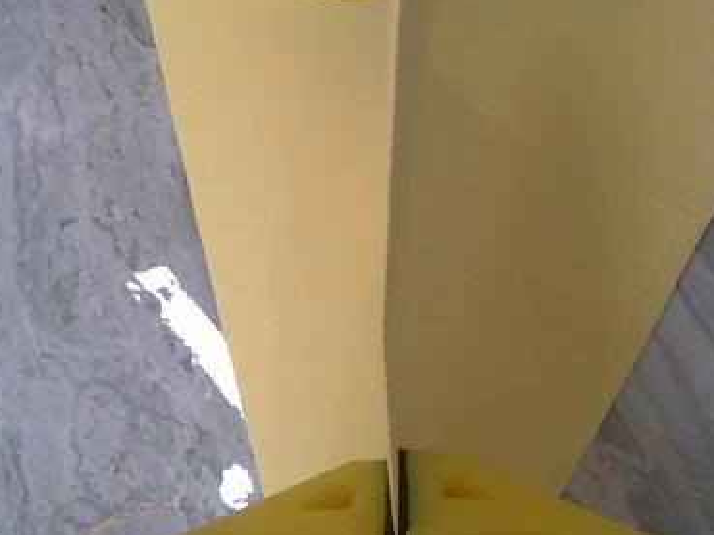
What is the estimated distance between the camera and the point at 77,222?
0.125 metres

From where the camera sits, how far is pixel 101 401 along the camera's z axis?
0.405 feet

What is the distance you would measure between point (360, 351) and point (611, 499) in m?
0.038

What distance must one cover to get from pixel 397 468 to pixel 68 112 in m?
0.082

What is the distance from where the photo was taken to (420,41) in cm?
10.4

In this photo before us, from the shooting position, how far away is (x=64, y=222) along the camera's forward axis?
126 millimetres

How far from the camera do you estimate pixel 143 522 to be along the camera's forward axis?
0.121 meters

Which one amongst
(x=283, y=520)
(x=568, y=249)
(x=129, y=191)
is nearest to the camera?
(x=283, y=520)

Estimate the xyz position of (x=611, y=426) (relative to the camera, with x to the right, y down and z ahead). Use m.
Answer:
(0.032, 0.020, 0.096)

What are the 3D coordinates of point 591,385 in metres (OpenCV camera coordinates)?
(0.030, 0.015, 0.097)

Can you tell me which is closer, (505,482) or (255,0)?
(505,482)

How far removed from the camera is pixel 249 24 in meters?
0.114

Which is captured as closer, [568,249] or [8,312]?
[568,249]

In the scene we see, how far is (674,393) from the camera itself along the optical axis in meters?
0.093

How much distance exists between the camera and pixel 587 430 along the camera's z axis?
97mm

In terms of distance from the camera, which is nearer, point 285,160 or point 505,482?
point 505,482

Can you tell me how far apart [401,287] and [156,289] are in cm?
4.0

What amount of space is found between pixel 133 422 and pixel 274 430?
2.5cm

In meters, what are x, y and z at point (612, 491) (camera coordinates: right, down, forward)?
(0.033, 0.028, 0.096)

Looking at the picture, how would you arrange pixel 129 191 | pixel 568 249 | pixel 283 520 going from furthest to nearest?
pixel 129 191 > pixel 568 249 > pixel 283 520

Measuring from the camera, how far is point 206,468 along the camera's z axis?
117mm

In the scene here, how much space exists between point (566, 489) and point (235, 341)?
0.051m
